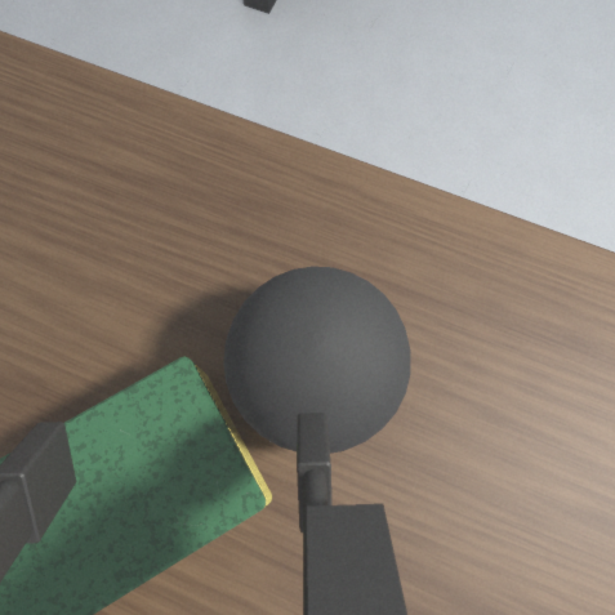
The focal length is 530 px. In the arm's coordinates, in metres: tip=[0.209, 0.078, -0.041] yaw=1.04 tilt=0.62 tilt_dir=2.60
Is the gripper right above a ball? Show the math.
Ball: at (317, 356)
Spot straight below the gripper: (205, 451)
Offset right in the picture ≈ 0.038 m
Offset up in the picture ≈ 0.026 m
Picture right, in the arm's axes = (cos(yaw), sin(yaw)) = (cos(1.04), sin(1.04)) = (0.506, 0.862)
Picture up, in the arm's axes = (-sin(yaw), cos(yaw)) = (-0.862, 0.506)
Move = offset right · picture right + offset up · picture up = 0.038 · (0.506, 0.862) + 0.026 · (-0.862, 0.506) = (-0.003, 0.046) m
Goal = tip + move = (0.209, 0.078) + (-0.003, 0.046) = (0.206, 0.124) m
Distance to move = √((-0.003)² + 0.046²) = 0.046 m
Lined up (within 0.02 m)? 0.046 ≥ 0.02, so no
